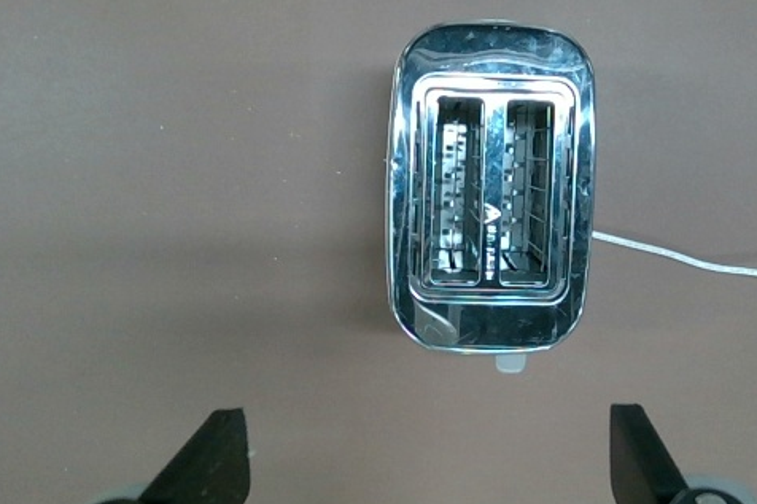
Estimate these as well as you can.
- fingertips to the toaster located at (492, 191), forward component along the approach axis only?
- approx. 29.5 centimetres
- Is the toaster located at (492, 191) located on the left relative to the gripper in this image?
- no
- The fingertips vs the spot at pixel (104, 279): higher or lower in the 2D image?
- lower
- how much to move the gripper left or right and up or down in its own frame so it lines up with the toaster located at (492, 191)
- 3.0 centimetres to the right; 2.7 centimetres up
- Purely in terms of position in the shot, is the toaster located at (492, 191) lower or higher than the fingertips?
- higher
